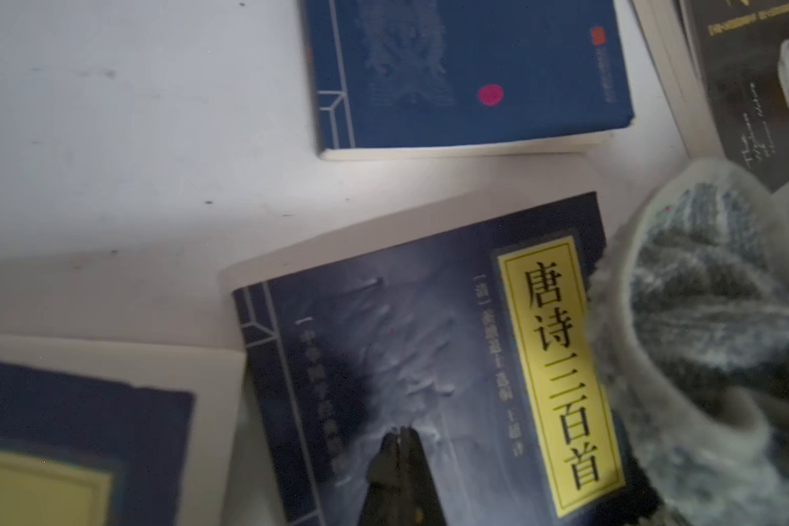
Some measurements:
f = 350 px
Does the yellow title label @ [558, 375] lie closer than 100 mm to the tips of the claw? Yes
